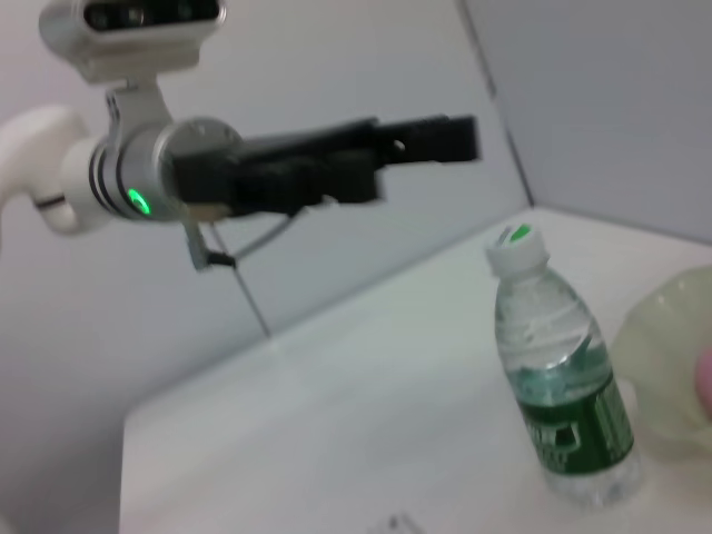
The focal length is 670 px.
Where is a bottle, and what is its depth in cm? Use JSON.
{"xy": [550, 339], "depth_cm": 37.3}
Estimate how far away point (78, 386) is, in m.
0.82
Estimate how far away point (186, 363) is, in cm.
85.4
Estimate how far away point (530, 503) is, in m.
0.43
